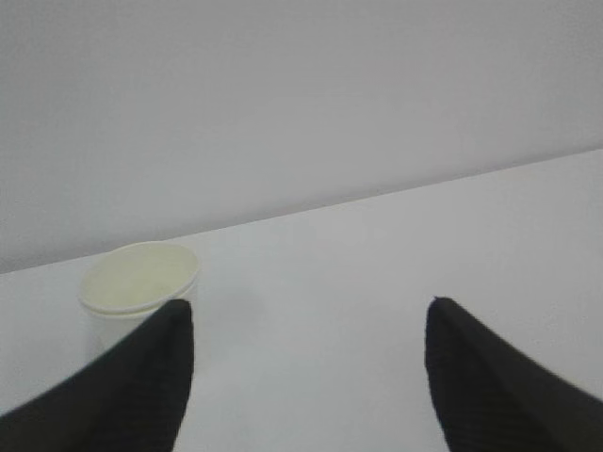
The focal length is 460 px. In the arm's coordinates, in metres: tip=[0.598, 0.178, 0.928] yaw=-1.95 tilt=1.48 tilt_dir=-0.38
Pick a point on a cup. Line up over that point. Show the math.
Cup: at (138, 282)
Going straight down, the gripper lands: below the image
Offset right in the image ≈ -0.109 m
Offset up in the image ≈ 0.160 m
Image right, in the arm's axes = (cos(yaw), sin(yaw)) = (cos(-1.95), sin(-1.95)) = (-0.370, -0.929)
Image up, in the arm's axes = (-sin(yaw), cos(yaw)) = (0.929, -0.370)
Move = offset right × image right + offset up × image up = -0.109 × (-0.370, -0.929) + 0.160 × (0.929, -0.370) = (0.189, 0.042) m
New position = tip + move = (0.598, 0.178) + (0.189, 0.042) = (0.787, 0.220) m
Distance to move = √(0.189² + 0.042²) = 0.194 m
Lined up to begin with (within 0.02 m)? 0.194 ≥ 0.02, so no
